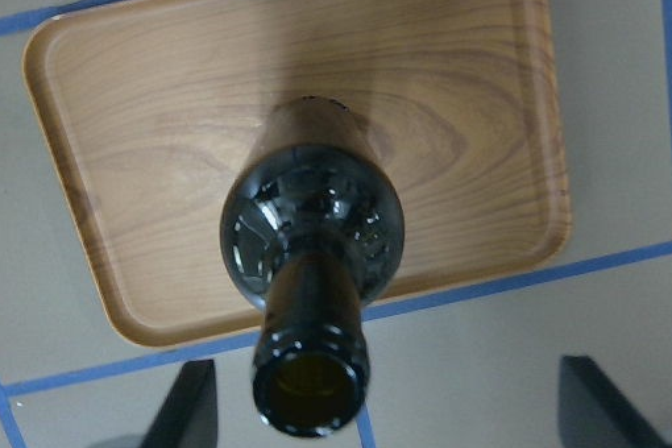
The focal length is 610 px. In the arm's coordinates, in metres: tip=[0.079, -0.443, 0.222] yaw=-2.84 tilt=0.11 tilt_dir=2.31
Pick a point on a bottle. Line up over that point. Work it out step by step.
Bottle: at (311, 228)
Spot straight below the gripper: (364, 284)
Error right in the image ≈ -0.019 m
Error up in the image ≈ 0.024 m
Image right, in the arm's axes = (cos(yaw), sin(yaw)) = (cos(-2.84), sin(-2.84)) = (-0.955, -0.297)
Image up, in the arm's axes = (-sin(yaw), cos(yaw)) = (0.297, -0.955)
Move = error right × image right + error up × image up = -0.019 × (-0.955, -0.297) + 0.024 × (0.297, -0.955) = (0.025, -0.017) m
New position = tip + move = (0.079, -0.443) + (0.025, -0.017) = (0.104, -0.460) m
Distance to move = √(0.025² + (-0.017)²) = 0.030 m
Already lined up (within 0.02 m)? 0.030 ≥ 0.02, so no
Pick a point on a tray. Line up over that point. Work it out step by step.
Tray: at (422, 30)
Spot straight below the gripper: (364, 284)
Error right in the image ≈ 0.051 m
Error up in the image ≈ 0.087 m
Image right, in the arm's axes = (cos(yaw), sin(yaw)) = (cos(-2.84), sin(-2.84)) = (-0.955, -0.297)
Image up, in the arm's axes = (-sin(yaw), cos(yaw)) = (0.297, -0.955)
Move = error right × image right + error up × image up = 0.051 × (-0.955, -0.297) + 0.087 × (0.297, -0.955) = (-0.023, -0.098) m
New position = tip + move = (0.079, -0.443) + (-0.023, -0.098) = (0.056, -0.541) m
Distance to move = √((-0.023)² + (-0.098)²) = 0.101 m
Already lined up (within 0.02 m)? 0.101 ≥ 0.02, so no
